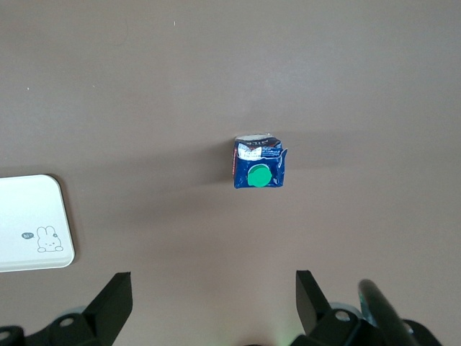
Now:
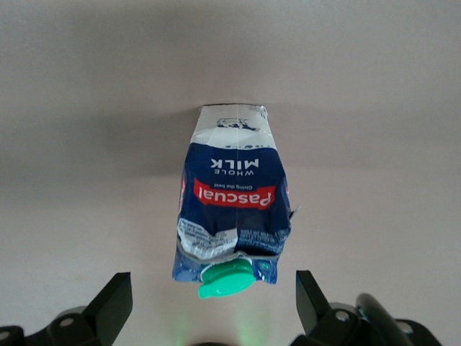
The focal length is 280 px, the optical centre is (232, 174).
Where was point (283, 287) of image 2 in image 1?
hidden
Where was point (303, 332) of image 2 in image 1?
on the gripper
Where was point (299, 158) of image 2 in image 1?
[295, 163]
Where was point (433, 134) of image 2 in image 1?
[372, 141]
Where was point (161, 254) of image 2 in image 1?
[212, 248]
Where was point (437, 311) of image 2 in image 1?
[437, 293]
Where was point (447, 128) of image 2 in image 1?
[378, 136]
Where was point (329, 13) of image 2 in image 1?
[295, 84]
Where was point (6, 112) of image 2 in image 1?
[130, 151]
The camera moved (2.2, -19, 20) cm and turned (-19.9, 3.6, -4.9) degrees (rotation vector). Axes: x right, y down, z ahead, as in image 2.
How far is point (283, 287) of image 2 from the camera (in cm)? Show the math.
Match in image 1: hidden, so can't triangulate
Depth ~ 48.9 cm
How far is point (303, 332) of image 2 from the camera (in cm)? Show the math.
Match in image 1: it moves with the camera, so can't triangulate
Depth ~ 57.2 cm
